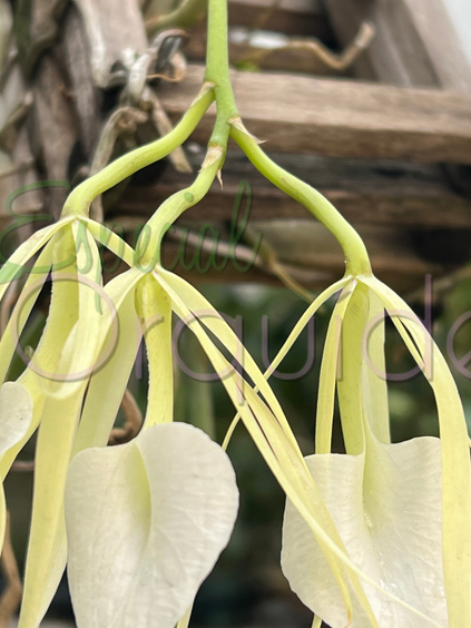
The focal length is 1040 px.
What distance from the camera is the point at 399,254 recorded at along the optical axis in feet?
1.23

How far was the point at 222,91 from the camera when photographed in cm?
20

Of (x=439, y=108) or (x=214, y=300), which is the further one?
(x=214, y=300)

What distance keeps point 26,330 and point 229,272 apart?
69mm

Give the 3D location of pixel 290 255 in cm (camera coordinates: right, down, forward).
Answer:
(2, -2, 36)

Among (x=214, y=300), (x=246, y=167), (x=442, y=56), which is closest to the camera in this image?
(x=246, y=167)

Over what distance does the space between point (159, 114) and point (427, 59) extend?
0.48ft

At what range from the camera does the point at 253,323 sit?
1.10 meters

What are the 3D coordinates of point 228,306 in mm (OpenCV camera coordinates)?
(-7, -8, 1152)

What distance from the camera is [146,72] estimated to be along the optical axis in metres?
0.27

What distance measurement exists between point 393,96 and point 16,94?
15 cm

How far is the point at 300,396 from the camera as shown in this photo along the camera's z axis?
1.07 metres

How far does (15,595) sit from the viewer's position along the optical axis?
0.34 metres

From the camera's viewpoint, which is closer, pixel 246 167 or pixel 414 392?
pixel 246 167

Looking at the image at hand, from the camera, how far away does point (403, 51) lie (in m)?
0.39

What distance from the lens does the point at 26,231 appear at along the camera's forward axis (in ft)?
1.04

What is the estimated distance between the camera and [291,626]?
127cm

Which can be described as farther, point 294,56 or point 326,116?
point 294,56

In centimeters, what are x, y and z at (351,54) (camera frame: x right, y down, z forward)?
(4, -10, 38)

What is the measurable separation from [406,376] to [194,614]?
39.3 inches

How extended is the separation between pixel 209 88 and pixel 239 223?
0.11 m

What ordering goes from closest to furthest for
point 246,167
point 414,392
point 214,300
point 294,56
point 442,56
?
1. point 246,167
2. point 442,56
3. point 294,56
4. point 414,392
5. point 214,300
